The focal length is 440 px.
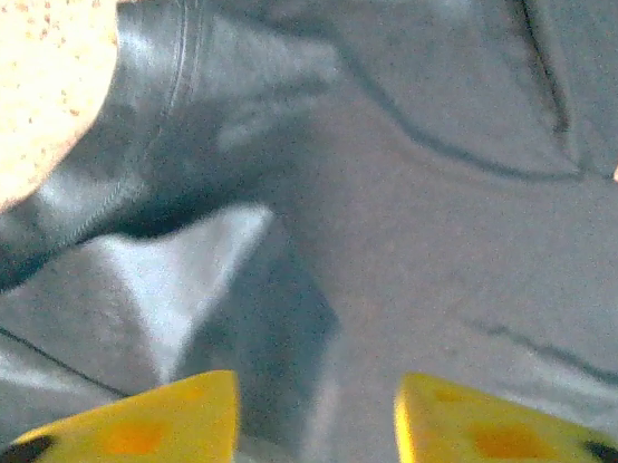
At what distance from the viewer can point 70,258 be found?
183 millimetres

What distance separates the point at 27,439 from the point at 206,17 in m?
0.174

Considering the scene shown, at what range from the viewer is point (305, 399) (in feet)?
0.808

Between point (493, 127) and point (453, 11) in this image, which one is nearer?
point (453, 11)

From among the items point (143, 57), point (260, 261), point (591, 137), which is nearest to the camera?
point (143, 57)

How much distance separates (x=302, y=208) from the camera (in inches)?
8.71

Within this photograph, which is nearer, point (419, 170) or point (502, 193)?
point (419, 170)

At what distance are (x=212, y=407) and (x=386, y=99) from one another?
0.193 meters

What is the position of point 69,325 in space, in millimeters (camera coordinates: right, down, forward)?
(-104, 41, 187)

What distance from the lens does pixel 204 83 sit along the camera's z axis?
0.191m

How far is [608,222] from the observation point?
324 mm

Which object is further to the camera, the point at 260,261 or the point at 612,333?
the point at 612,333

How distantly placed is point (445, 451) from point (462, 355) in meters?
0.247

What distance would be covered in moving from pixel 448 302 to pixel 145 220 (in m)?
0.187

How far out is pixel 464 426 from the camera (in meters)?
0.068

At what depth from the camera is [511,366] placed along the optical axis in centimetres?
31.0

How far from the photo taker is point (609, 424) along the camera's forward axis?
0.379 meters

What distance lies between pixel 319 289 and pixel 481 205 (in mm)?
117

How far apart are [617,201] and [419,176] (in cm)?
18.6

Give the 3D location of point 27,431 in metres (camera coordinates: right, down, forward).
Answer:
(-0.123, 0.087, 0.188)

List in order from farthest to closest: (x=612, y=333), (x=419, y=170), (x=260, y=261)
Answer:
(x=612, y=333), (x=419, y=170), (x=260, y=261)

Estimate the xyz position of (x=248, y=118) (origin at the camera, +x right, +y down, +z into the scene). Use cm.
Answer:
(-2.8, -5.2, 20.2)

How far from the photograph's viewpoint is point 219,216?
8.04 inches
